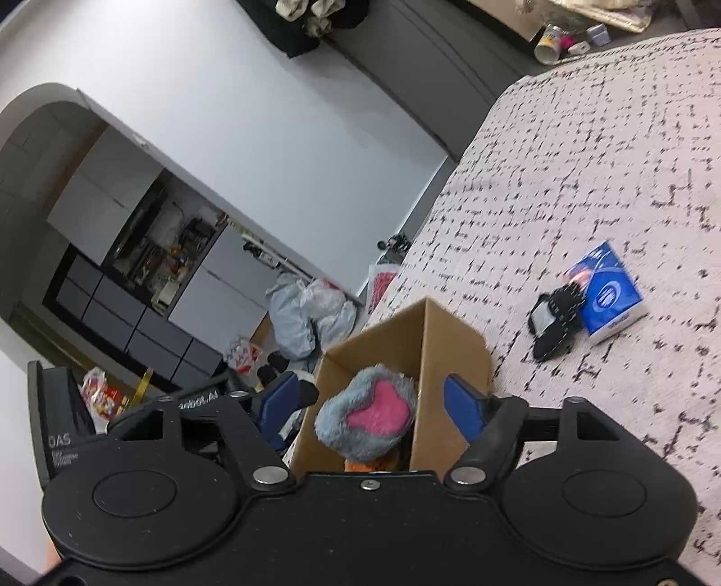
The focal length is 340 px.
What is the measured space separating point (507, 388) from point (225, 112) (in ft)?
4.597

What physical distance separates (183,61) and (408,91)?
3.432ft

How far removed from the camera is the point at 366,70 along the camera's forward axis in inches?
53.71

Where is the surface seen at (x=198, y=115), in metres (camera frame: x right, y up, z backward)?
(-0.697, 0.738, -1.087)

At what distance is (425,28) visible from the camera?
975mm

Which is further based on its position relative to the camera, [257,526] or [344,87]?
[344,87]

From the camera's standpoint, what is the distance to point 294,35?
3.456ft

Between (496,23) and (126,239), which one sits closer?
(496,23)

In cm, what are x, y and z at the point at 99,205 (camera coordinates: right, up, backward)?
(-206.0, 70.6, -187.5)

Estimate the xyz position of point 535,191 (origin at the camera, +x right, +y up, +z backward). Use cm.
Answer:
(19.9, 12.9, -35.7)

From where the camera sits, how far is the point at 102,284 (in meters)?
2.269

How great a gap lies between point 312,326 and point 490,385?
134.3 centimetres

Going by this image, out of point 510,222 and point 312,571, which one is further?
point 510,222

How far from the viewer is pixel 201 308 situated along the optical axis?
227.7 centimetres

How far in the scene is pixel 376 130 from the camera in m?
1.451

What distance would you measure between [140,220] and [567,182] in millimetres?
2821

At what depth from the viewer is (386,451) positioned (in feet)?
0.836

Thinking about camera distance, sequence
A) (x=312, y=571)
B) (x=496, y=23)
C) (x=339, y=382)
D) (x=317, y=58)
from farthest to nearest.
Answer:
(x=317, y=58)
(x=496, y=23)
(x=339, y=382)
(x=312, y=571)

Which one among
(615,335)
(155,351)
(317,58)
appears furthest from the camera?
(155,351)

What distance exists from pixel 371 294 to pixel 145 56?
4.792ft

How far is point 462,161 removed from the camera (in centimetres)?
53.7

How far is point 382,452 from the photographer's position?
249mm

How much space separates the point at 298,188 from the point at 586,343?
51.14 inches
